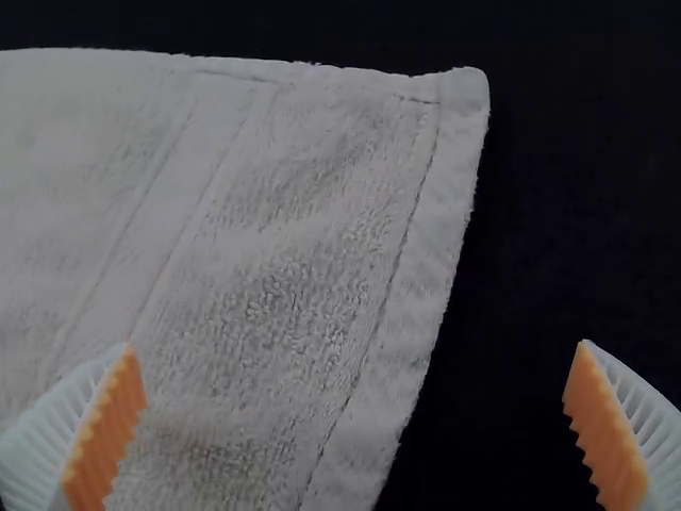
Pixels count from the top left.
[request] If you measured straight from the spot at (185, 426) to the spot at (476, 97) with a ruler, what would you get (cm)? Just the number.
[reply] 11.8
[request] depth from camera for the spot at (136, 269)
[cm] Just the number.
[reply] 15.0
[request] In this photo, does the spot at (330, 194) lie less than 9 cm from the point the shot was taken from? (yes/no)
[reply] no
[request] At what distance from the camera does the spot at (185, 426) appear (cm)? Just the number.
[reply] 12.6
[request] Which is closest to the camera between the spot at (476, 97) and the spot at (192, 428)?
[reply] spot at (192, 428)
